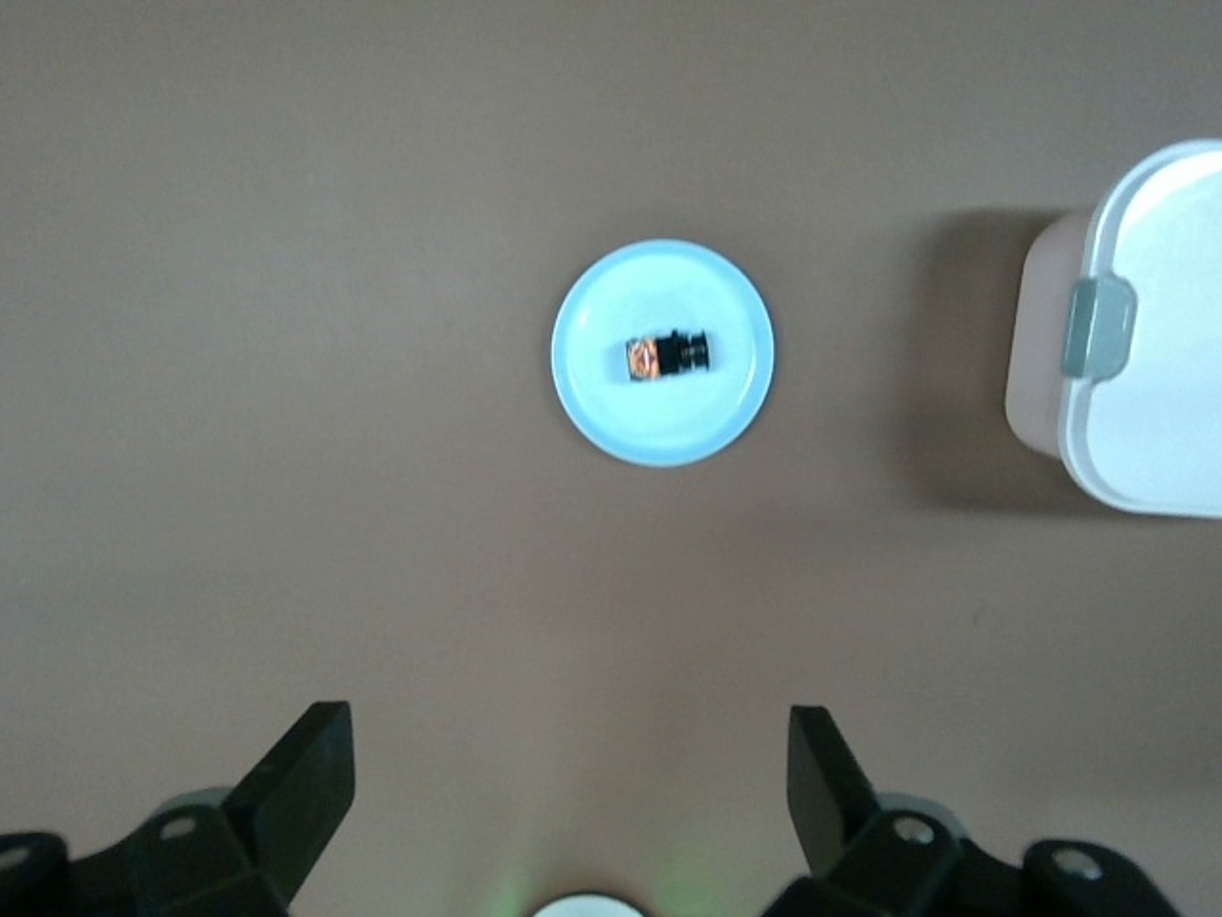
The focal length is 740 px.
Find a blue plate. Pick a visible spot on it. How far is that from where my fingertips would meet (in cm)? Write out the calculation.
Where the fingertips would meet: pixel (570, 746), depth: about 16.4 cm
Blue plate: pixel (655, 287), depth: about 61.8 cm
Forward = object depth - fingertip depth = 61.8 - 16.4 = 45.4 cm
Right of the fingertips: about 4.3 cm
Down from the fingertips: about -21.2 cm
Straight-line distance = sqrt(forward^2 + right^2 + down^2) = sqrt(45.4^2 + 4.3^2 + (-21.2)^2) = 50.3 cm
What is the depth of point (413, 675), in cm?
69.1
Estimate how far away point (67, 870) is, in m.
0.10
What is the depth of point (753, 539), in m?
0.66
